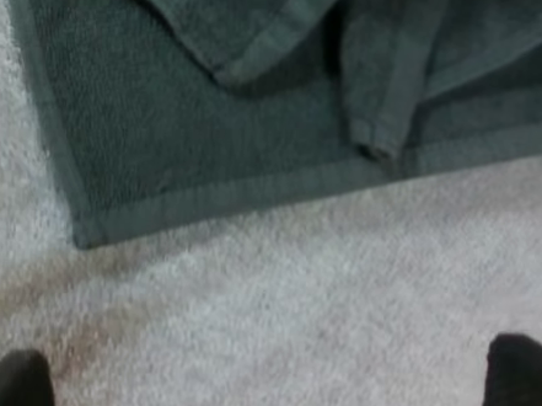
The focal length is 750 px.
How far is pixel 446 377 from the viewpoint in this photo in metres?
0.32

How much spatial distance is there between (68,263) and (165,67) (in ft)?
0.27

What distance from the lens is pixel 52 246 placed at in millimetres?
268

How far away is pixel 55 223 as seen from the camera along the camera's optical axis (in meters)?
0.27

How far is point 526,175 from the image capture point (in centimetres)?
34.0

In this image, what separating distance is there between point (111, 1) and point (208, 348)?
0.14 m

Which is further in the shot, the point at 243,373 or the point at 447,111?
the point at 447,111

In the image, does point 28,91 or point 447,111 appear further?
point 447,111

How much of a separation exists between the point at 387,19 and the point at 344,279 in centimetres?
11.0

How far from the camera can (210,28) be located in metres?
0.29

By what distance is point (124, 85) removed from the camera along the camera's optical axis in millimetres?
280

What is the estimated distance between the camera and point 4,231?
263 millimetres

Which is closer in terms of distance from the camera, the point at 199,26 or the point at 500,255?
the point at 199,26

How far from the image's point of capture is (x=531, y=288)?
1.102 feet

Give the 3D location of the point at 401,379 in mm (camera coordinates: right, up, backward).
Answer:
(53, -73, -311)

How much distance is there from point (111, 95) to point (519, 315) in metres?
0.20

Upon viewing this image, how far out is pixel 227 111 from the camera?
0.29 m

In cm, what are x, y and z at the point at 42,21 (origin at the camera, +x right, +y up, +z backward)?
(-8.4, 6.7, -27.5)

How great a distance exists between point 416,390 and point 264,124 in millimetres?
126

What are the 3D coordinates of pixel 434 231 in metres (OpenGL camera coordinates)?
(0.069, -0.012, -0.322)

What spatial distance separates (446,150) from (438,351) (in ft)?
0.28
